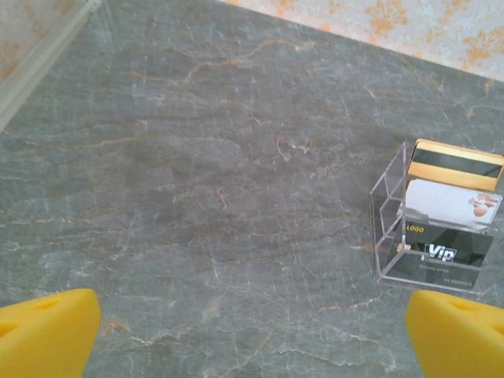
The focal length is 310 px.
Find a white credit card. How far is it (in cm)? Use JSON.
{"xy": [471, 209], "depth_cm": 28.0}
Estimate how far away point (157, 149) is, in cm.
31.5
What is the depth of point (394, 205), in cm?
28.6
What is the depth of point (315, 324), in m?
0.26
